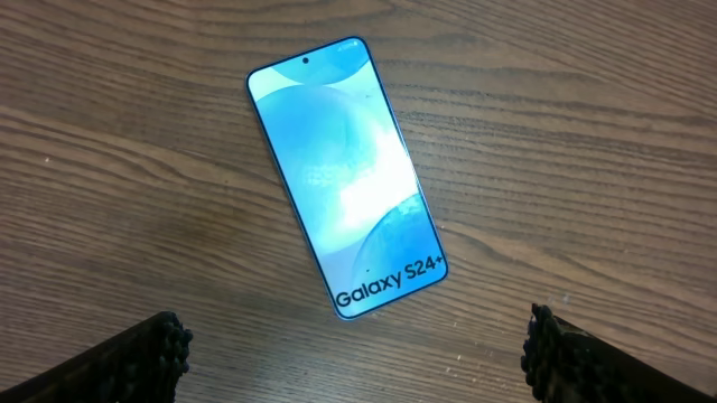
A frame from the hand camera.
the phone width across:
7.4 cm
the phone major axis length:
15.6 cm
the phone depth:
21.1 cm
